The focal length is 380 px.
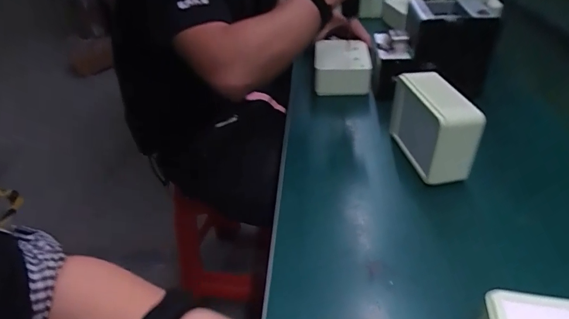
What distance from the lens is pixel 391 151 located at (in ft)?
2.128

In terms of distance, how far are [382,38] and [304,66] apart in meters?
0.173

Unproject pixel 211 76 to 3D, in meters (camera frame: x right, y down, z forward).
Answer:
(-0.122, -0.138, 0.632)

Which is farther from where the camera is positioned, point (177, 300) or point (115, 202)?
point (115, 202)

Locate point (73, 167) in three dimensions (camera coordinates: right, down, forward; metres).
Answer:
(-0.820, 0.031, 1.476)

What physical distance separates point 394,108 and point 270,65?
0.690 ft

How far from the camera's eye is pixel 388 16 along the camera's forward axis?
3.646 ft

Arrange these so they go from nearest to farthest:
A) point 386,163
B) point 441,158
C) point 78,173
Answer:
1. point 441,158
2. point 386,163
3. point 78,173

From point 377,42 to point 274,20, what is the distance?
0.254 m

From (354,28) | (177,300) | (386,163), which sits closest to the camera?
(177,300)

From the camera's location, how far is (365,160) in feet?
2.186

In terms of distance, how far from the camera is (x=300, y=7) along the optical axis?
24.71 inches

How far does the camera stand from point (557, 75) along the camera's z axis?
133.3cm

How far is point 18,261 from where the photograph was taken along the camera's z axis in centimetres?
26.0

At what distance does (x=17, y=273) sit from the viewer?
254 mm

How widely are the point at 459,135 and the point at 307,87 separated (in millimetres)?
363

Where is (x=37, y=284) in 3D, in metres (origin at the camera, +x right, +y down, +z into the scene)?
(-0.171, 0.087, 0.263)

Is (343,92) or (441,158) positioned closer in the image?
(441,158)

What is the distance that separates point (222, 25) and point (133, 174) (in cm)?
78.0

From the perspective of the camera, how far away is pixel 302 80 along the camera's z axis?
0.757 m

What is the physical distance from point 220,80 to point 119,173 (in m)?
0.792

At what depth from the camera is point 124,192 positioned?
127.2 centimetres

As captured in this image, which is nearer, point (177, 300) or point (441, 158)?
point (177, 300)
